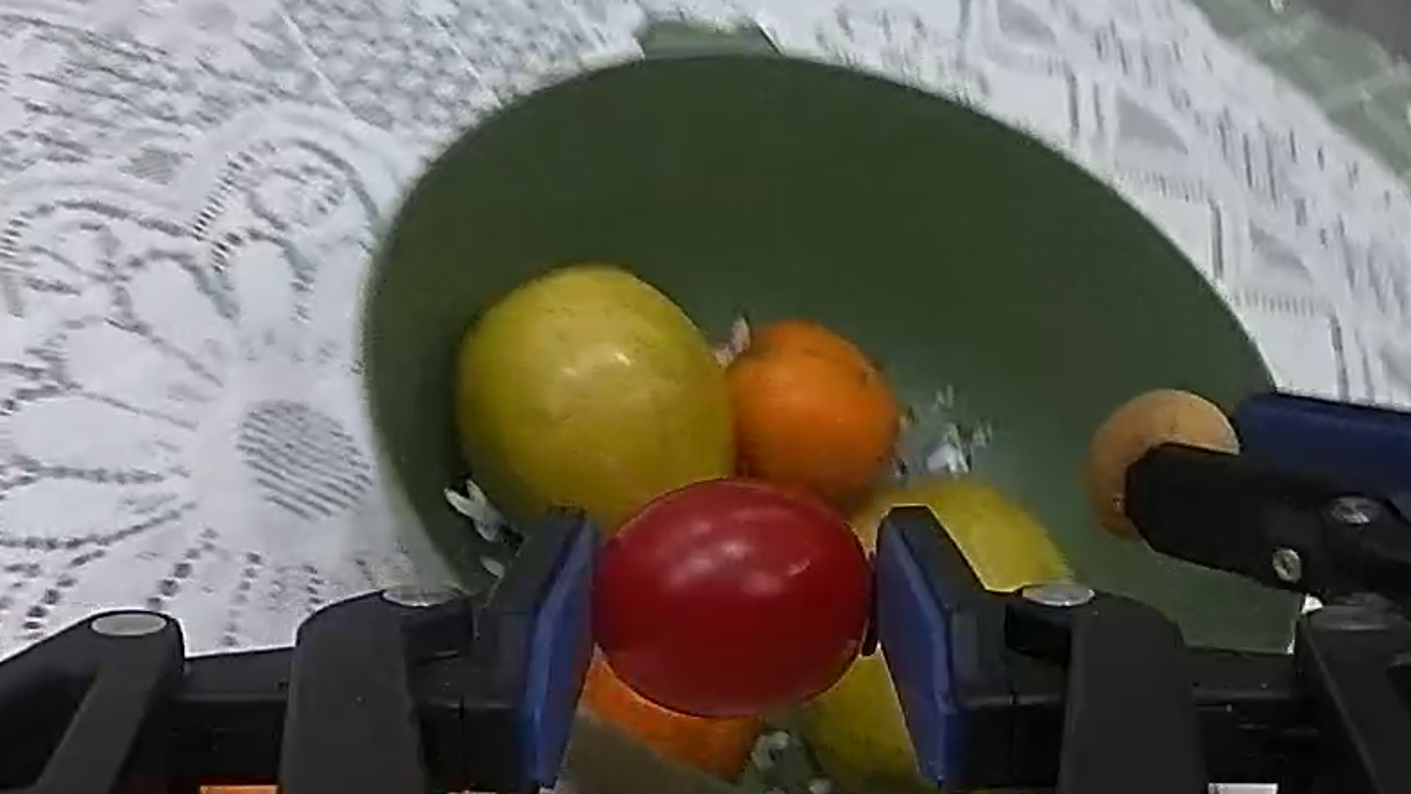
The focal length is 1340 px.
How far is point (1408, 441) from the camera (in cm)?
19.4
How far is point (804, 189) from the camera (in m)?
0.335
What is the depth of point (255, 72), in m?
0.395
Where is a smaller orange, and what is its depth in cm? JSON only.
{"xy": [819, 422], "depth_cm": 30.0}
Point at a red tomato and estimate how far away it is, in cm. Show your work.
Pixel: (729, 592)
Edges: (733, 481), (733, 716)
Apparent span = 716 - 481 = 235 px
Physical span ≈ 2.6 cm
Depth = focal length × physical span / apparent span = 1340 × 2.6 / 235 = 14.8 cm
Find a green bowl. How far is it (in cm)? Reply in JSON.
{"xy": [769, 187], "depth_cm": 33.3}
